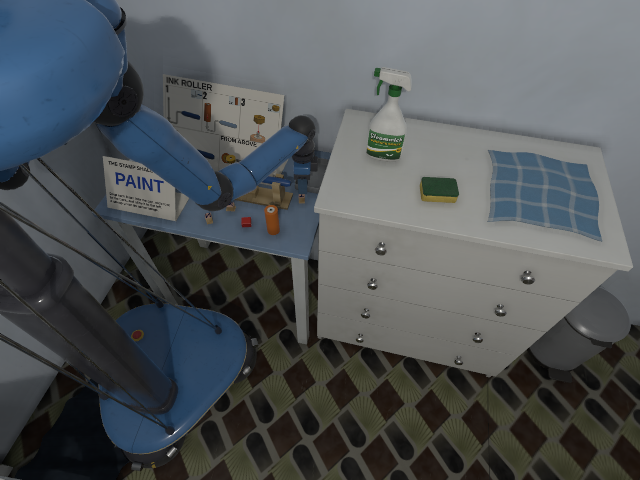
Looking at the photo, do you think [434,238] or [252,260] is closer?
[434,238]

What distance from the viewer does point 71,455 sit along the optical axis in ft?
5.080

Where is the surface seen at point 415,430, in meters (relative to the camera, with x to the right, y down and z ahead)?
(0.387, 0.773, 1.625)

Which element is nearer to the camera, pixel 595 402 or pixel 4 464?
pixel 4 464

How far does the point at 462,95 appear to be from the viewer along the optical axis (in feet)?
3.957

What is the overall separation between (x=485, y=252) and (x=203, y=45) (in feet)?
3.483

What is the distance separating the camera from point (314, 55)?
1.214m

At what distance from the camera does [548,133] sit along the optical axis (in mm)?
1239

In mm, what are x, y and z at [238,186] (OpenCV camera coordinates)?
(-198, -130, 973)

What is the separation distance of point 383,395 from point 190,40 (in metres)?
1.526

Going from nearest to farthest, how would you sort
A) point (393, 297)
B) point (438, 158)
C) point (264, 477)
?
point (438, 158)
point (393, 297)
point (264, 477)

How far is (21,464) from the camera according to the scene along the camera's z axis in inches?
60.40

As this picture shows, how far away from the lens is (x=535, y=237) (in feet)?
3.351

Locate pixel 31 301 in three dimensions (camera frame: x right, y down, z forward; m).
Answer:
(-0.538, 0.115, 0.747)

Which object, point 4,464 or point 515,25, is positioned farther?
point 4,464

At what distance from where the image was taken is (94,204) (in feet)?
5.788

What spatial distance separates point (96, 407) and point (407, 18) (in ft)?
5.954

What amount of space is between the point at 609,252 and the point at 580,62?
0.505 metres

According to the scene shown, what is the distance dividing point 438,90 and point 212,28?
71.3cm

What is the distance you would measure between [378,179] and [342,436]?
3.518 ft

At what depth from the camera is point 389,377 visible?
68.90 inches

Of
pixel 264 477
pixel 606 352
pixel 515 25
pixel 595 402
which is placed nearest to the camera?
pixel 515 25

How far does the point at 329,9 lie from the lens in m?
1.099
